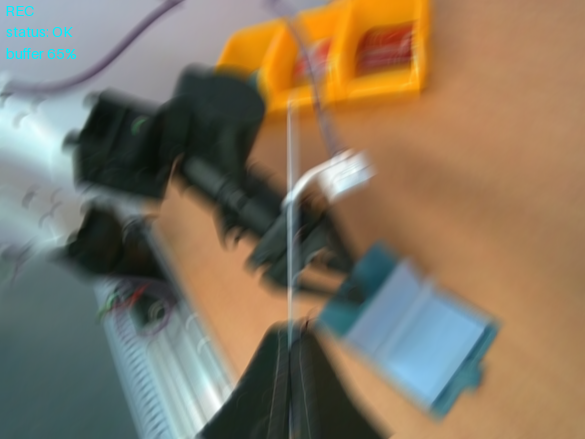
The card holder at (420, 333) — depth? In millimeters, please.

Approximately 356 mm

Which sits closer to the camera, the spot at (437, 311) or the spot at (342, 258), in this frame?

The spot at (342, 258)

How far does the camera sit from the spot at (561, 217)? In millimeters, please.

Approximately 362 mm

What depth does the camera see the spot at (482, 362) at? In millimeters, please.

Approximately 330 mm

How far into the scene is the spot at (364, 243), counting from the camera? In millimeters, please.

Approximately 440 mm

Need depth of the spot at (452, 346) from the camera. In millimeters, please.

Approximately 339 mm

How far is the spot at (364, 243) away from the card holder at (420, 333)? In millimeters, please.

Approximately 125 mm

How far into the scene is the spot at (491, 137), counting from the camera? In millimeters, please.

Approximately 438 mm

